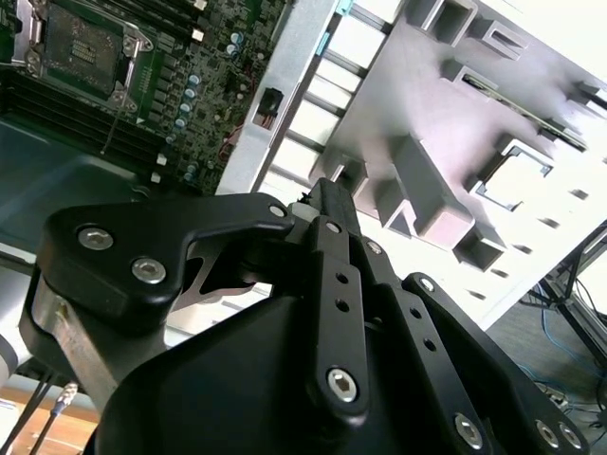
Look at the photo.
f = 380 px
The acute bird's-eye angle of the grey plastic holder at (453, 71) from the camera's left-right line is 27 deg.
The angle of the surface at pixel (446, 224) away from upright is 89 deg.
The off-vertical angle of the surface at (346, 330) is 8 deg.
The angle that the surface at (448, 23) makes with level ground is 72 deg.
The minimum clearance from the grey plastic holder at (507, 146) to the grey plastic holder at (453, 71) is 1.5 inches.
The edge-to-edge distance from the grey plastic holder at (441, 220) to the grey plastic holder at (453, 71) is 2.0 inches.
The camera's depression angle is 56 deg.
